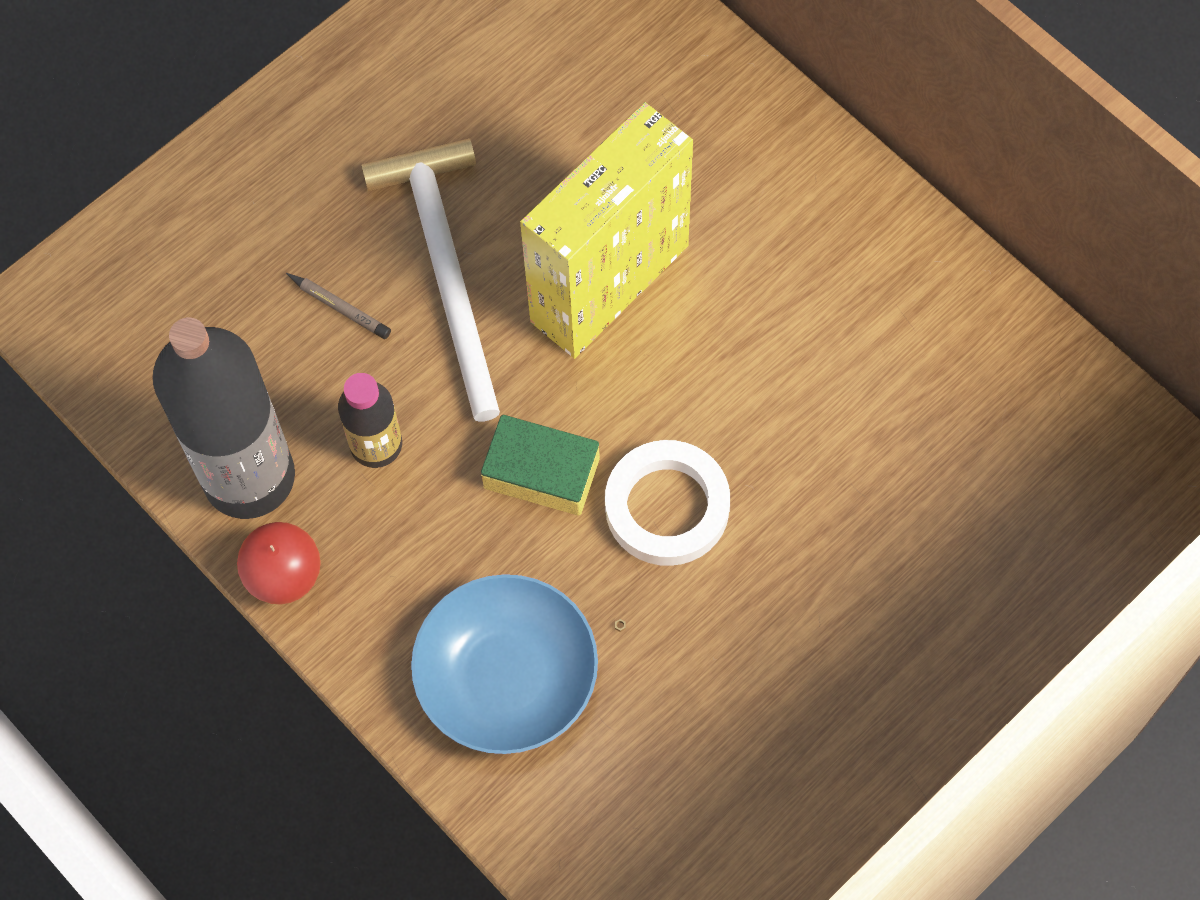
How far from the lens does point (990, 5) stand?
195.1 centimetres

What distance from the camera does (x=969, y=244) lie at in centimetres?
220.6

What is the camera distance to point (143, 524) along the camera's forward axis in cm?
300.9

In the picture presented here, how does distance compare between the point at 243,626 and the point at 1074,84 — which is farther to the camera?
the point at 243,626

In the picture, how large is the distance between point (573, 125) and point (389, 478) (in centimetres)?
41.6

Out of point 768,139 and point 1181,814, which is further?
point 1181,814

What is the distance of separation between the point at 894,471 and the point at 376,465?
0.486 meters

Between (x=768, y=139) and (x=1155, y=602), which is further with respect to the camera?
(x=768, y=139)

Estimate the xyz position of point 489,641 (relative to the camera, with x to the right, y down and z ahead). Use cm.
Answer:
(-10.0, 17.4, 205.6)

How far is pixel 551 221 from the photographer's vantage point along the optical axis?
198.8 cm

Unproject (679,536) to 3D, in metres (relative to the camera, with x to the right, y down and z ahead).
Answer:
(0.073, 0.079, 2.070)

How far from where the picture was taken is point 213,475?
2.011 metres

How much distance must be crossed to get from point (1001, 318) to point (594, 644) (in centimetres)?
51.7

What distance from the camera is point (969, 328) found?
2.172m

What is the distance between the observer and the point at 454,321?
2.157 m

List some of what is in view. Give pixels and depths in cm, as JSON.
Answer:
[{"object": "marker", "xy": [342, 306], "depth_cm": 217.7}, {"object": "sponge", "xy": [540, 464], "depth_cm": 208.1}]

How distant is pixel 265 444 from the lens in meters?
1.995

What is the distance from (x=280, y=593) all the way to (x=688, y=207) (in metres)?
0.525
